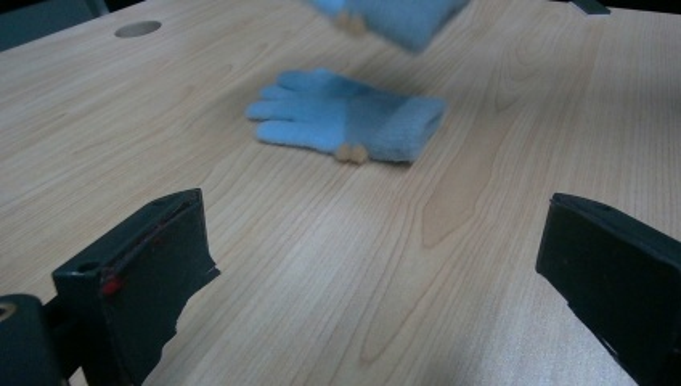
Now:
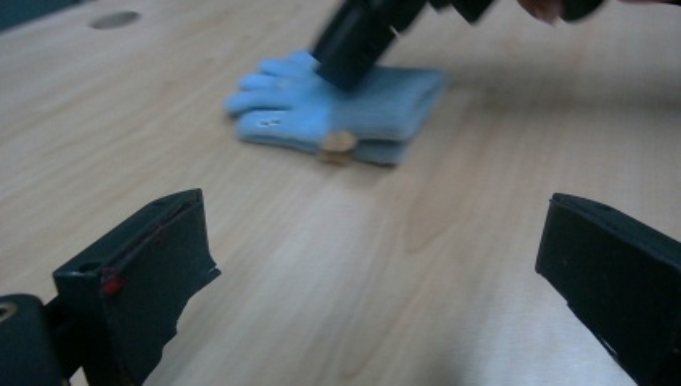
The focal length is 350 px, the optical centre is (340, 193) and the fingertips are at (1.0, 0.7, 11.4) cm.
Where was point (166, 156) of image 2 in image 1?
[189, 156]
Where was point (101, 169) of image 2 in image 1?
[129, 167]
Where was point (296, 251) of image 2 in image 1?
[315, 245]
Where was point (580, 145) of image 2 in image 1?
[591, 148]
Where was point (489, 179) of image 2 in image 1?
[501, 179]
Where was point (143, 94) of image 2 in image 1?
[166, 97]
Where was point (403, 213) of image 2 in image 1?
[419, 209]
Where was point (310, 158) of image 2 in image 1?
[328, 158]
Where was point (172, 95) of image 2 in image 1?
[194, 99]
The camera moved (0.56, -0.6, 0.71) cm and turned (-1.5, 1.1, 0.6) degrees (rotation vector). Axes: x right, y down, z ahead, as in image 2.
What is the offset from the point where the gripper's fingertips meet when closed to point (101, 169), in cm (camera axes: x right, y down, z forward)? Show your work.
In image 1: (129, 167)
Lens distortion: small
With the camera's turn undone = (129, 167) rotated by (1.5, -1.1, -0.6) degrees = (119, 160)
Disparity in x = 119 − 101 = 18 px
Pixels from centre = 119 − 340 = -221 px
Depth = (focal length × move right − pixels from centre × move ahead) / disparity = (350 × 0.56 − (-221) × 0.71) / 18 = (196 − (-156.91)) / 18 = 352.91 / 18 = 19.6 cm
Right of the camera = (x − centre x) × depth / focal length = (101 − 340) × 19.6 / 350 = -13.4 cm
Down from the camera = (y − centre y) × depth / focal length = (169 − 193) × 19.6 / 350 = -1.3 cm
From the fingertips = (right, down, depth) − fingertips = (-13.4, -1.3, 19.6) − (1.0, 0.7, 11.4) = (-14.4, -2.0, 8.2) cm
Between the fingers? no
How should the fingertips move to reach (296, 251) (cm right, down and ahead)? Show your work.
In image 1: (315, 245)
Lens distortion: small
With the camera's turn undone = (315, 245) rotated by (1.5, -1.1, -0.6) degrees = (309, 236)
Disparity in y = 236 − 251 = -15 px
Pixels from centre = 236 − 193 = 43 px
Depth = (focal length × move down − pixels from centre × move ahead) / disparity = (350 × (-0.6) − 43 × 0.71) / (-15) = (-210 − 30.53) / (-15) = -240.53 / (-15) = 16.0 cm
Right of the camera = (x − centre x) × depth / focal length = (296 − 340) × 16.0 / 350 = -2.0 cm
Down from the camera = (y − centre y) × depth / focal length = (251 − 193) × 16.0 / 350 = 2.7 cm
From the fingertips = (right, down, depth) − fingertips = (-2.0, 2.7, 16.0) − (1.0, 0.7, 11.4) = (-3.0, 2.0, 4.6) cm
Between the fingers? no
